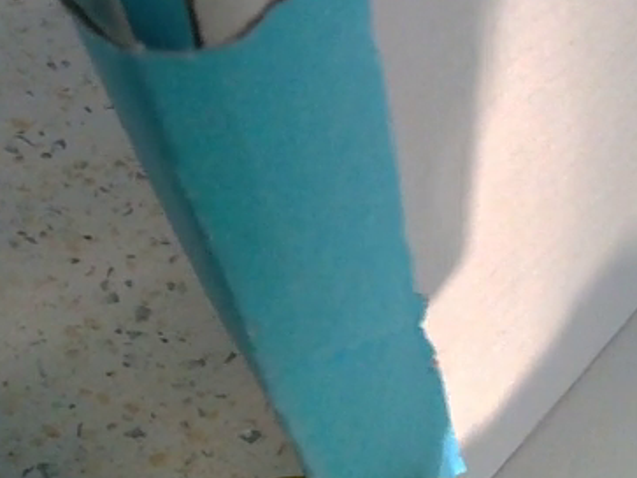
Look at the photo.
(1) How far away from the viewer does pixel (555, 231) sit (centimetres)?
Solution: 13.3 cm
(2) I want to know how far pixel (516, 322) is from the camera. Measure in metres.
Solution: 0.136 m
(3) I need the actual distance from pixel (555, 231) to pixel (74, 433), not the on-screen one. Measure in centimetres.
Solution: 10.2 cm
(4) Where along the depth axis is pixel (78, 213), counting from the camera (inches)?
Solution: 6.1 in
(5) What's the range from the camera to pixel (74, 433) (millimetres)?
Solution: 132 mm
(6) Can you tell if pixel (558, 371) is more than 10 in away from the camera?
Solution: nope
